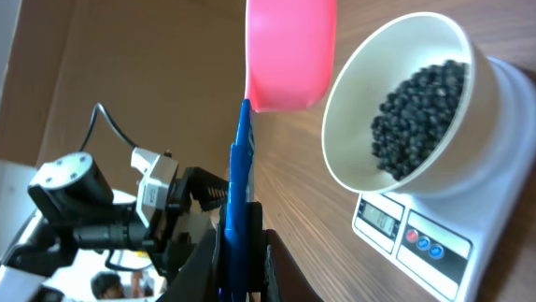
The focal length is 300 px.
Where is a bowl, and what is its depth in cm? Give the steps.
Location: (421, 39)
Endpoints: (328, 102), (499, 102)
Size in the image = 499 - 328 = 171 px
Real size: about 16.0 cm
Distance from the camera = focal length * real size / size in the image = 300 * 16.0 / 171 = 28.1 cm
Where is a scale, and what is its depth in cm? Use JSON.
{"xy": [434, 232], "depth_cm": 27.4}
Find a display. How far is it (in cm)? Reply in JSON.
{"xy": [373, 216], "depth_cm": 35.2}
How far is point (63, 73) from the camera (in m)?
0.927
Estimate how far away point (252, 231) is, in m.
0.087
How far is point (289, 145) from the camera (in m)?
0.653
